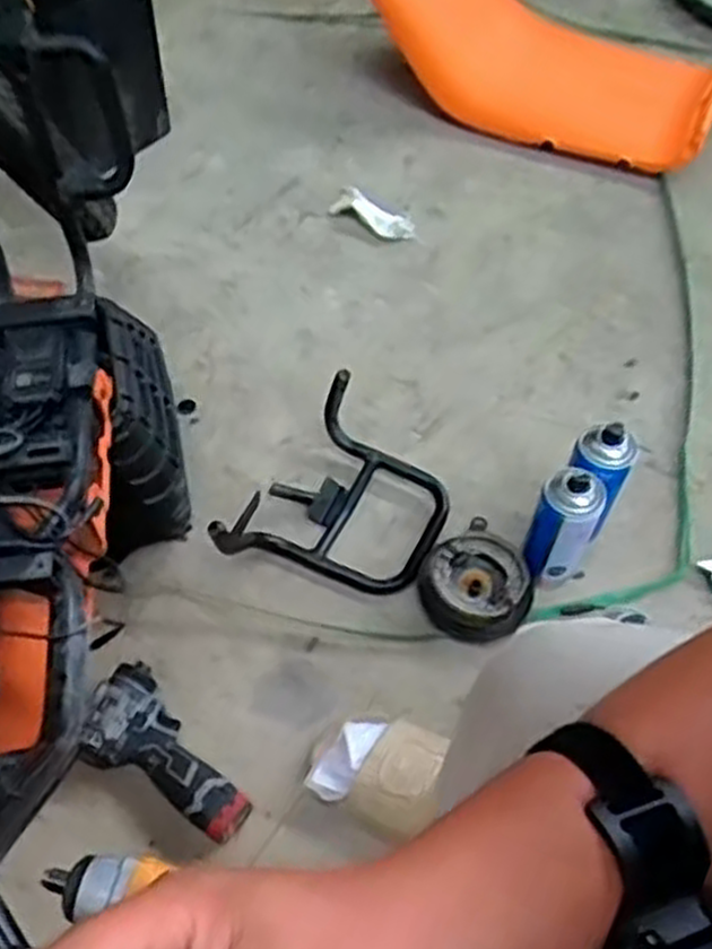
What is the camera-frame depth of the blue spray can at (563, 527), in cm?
100.3
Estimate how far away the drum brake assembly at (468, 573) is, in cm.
103.7
